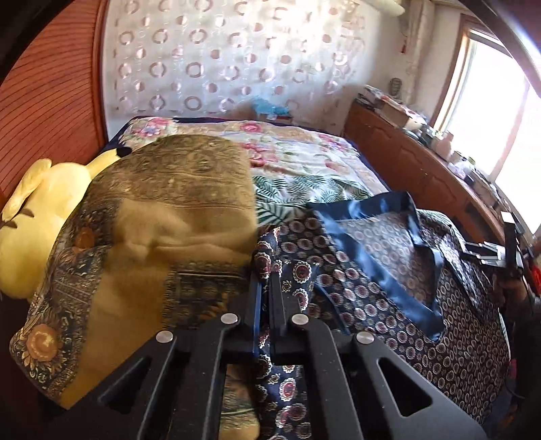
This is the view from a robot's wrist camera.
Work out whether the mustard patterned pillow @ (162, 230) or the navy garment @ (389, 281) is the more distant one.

navy garment

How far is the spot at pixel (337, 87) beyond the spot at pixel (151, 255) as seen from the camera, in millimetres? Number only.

1494

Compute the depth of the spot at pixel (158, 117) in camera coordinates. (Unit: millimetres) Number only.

987

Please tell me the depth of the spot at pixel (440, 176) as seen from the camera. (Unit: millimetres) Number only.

1045

